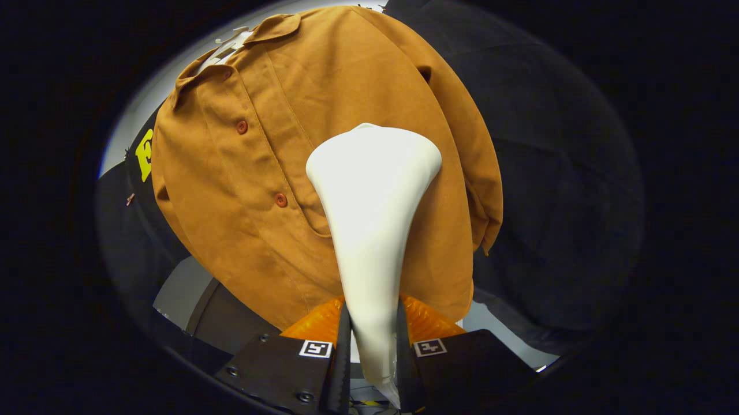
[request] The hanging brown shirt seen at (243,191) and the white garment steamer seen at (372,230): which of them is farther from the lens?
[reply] hanging brown shirt
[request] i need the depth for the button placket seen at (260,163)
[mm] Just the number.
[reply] 154
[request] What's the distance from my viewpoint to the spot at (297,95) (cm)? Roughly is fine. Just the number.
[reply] 13
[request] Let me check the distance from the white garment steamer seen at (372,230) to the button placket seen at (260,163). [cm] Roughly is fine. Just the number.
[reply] 14
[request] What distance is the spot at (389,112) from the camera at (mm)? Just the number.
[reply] 140
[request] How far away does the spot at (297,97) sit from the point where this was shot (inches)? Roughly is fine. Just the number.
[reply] 5
